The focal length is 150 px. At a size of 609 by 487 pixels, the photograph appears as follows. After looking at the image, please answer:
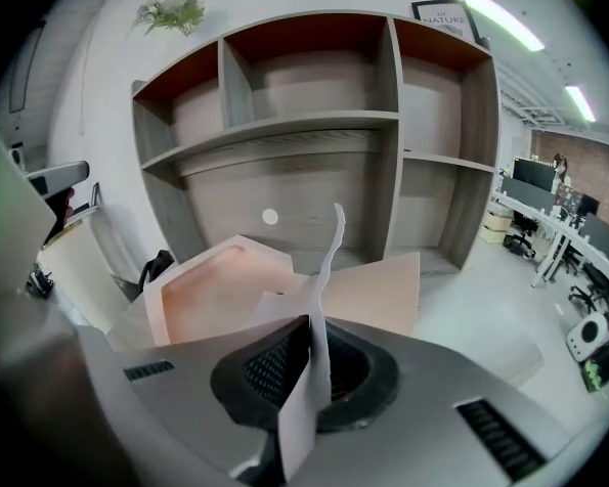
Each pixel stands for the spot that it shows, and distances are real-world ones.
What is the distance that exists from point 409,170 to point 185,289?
648mm

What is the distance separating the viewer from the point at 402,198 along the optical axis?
378 millimetres

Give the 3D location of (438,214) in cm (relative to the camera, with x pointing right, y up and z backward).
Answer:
(41.2, 8.9, -38.1)

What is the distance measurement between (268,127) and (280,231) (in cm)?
29.8

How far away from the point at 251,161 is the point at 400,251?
52.1 cm

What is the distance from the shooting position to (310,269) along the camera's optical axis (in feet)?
1.346

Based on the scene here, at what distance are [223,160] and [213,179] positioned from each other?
0.249 feet

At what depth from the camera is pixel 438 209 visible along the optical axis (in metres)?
0.373

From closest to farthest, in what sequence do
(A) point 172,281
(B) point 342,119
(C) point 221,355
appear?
(C) point 221,355, (B) point 342,119, (A) point 172,281

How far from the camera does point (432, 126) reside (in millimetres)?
269

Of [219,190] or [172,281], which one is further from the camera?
[219,190]

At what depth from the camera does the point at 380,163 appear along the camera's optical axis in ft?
1.053

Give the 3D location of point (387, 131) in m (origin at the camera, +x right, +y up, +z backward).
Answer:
(0.170, 0.232, -0.254)

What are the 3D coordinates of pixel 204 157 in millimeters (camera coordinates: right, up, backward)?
(-294, 250, -372)

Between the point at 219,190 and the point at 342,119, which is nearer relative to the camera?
the point at 342,119

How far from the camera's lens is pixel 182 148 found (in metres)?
0.254

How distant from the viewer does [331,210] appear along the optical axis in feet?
1.389

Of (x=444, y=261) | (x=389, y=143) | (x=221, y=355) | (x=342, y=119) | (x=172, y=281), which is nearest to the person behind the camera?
(x=221, y=355)

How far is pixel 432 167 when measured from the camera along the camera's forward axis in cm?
31.7

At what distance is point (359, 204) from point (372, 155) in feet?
0.436

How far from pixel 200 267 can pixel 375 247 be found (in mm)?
473

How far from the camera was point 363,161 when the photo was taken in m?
0.343

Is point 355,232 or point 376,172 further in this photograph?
point 355,232
